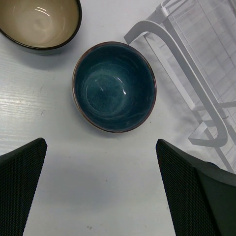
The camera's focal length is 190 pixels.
Where is the dark blue bowl at (114,87) left-right relative to the gripper fingers, and how far? Roughly is fine.

16 mm right.

Determine if the end effector, advanced 360 mm along its pointing direction, would still be short of the dark blue bowl at (114,87).
A: No
B: Yes

A: No

